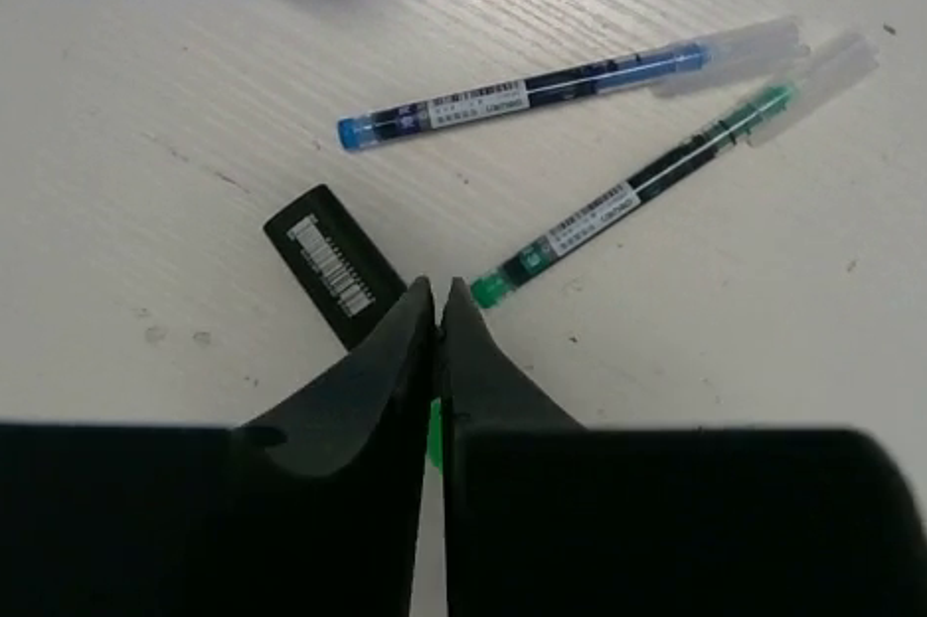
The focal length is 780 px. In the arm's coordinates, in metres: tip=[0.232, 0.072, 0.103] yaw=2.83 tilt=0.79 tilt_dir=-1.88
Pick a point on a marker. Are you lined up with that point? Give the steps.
Marker: pixel (754, 50)
Going straight down, the gripper lands at: (452, 232)
Offset right in the picture ≈ 0.092 m
Offset up in the picture ≈ 0.057 m
Picture right, in the arm's axes = (cos(yaw), sin(yaw)) = (cos(2.83), sin(2.83)) = (-0.952, 0.307)
Picture up, in the arm's axes = (-sin(yaw), cos(yaw)) = (-0.307, -0.952)
Move = offset right × picture right + offset up × picture up = 0.092 × (-0.952, 0.307) + 0.057 × (-0.307, -0.952) = (-0.105, -0.026) m
New position = tip + move = (0.232, 0.072) + (-0.105, -0.026) = (0.127, 0.046) m
Distance to move = √((-0.105)² + (-0.026)²) = 0.108 m
Lined up (within 0.02 m)? 0.108 ≥ 0.02, so no
